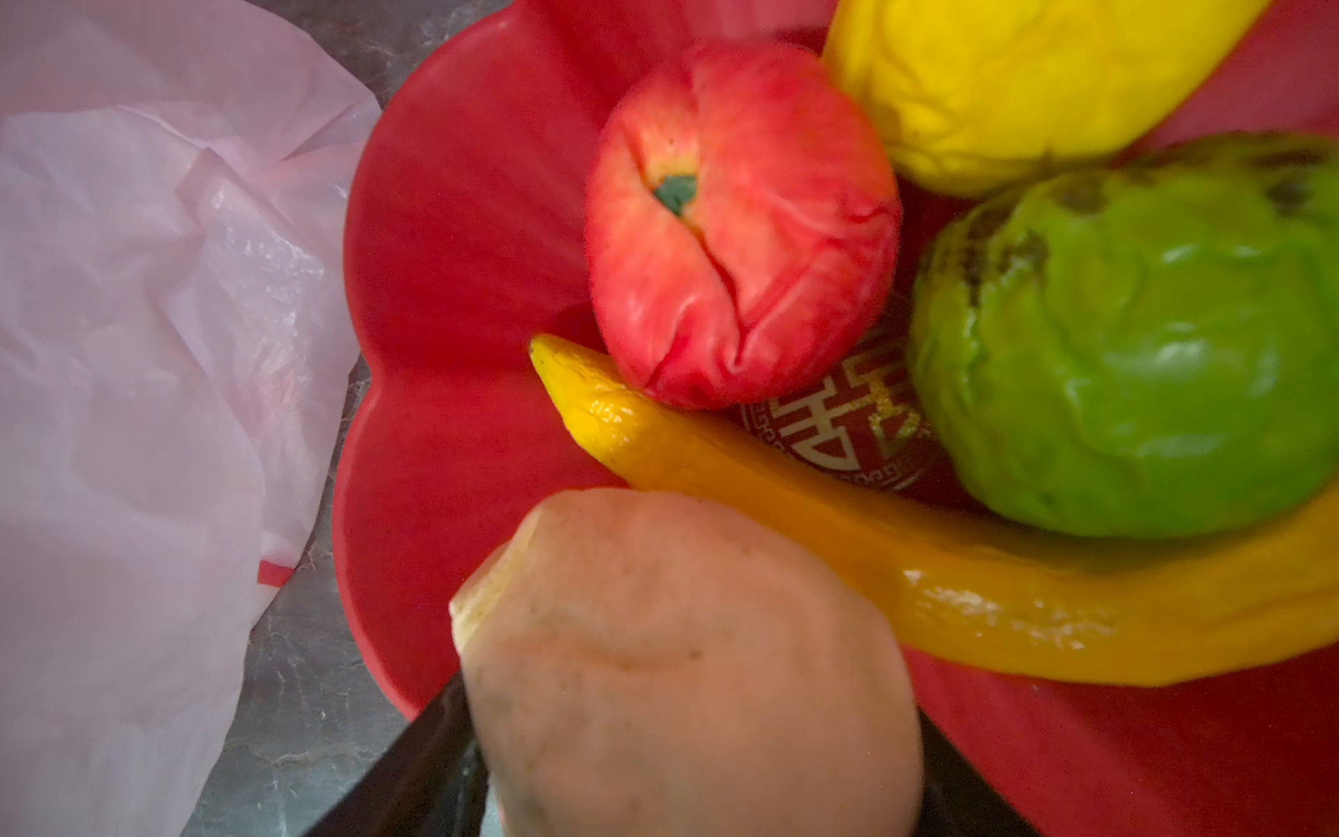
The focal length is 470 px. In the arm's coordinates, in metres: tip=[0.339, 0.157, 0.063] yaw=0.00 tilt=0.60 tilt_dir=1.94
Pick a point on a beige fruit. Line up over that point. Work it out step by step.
Beige fruit: pixel (681, 667)
Spot straight below the gripper: (656, 675)
Gap right in the image ≈ 0.011 m
Gap up in the image ≈ 0.015 m
Image right, in the arm's axes = (cos(yaw), sin(yaw)) = (cos(0.00), sin(0.00)) = (1.000, 0.000)
Image up, in the arm's axes = (-sin(yaw), cos(yaw)) = (0.000, 1.000)
Move = gap right * image right + gap up * image up = 0.011 * (1.000, 0.000) + 0.015 * (0.000, 1.000) = (0.011, 0.015) m
Goal = tip + move = (0.339, 0.157) + (0.011, 0.015) = (0.350, 0.172) m
Length of the move = sqrt(0.011^2 + 0.015^2) = 0.019 m
Lined up already (within 0.02 m)? 0.019 < 0.02, so yes
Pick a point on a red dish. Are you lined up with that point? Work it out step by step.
Red dish: pixel (448, 217)
Spot straight below the gripper: (656, 675)
Gap right in the image ≈ -0.057 m
Gap up in the image ≈ 0.099 m
Image right, in the arm's axes = (cos(yaw), sin(yaw)) = (cos(0.00), sin(0.00)) = (1.000, 0.000)
Image up, in the arm's axes = (-sin(yaw), cos(yaw)) = (0.000, 1.000)
Move = gap right * image right + gap up * image up = -0.057 * (1.000, 0.000) + 0.099 * (0.000, 1.000) = (-0.057, 0.099) m
Goal = tip + move = (0.339, 0.157) + (-0.057, 0.099) = (0.282, 0.256) m
Length of the move = sqrt((-0.057)^2 + 0.099^2) = 0.114 m
Lined up (within 0.02 m)? 0.114 >= 0.02, so no
